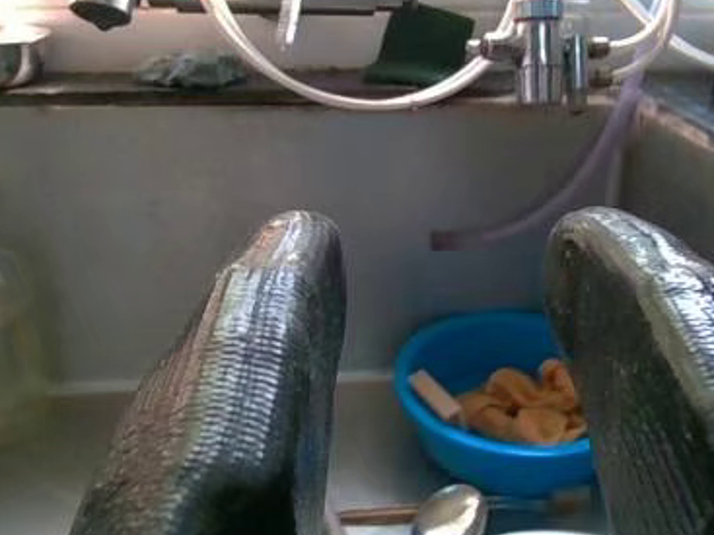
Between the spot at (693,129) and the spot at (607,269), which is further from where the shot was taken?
spot at (693,129)
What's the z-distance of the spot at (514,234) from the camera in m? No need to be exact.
0.58
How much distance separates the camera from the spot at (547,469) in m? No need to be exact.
0.48
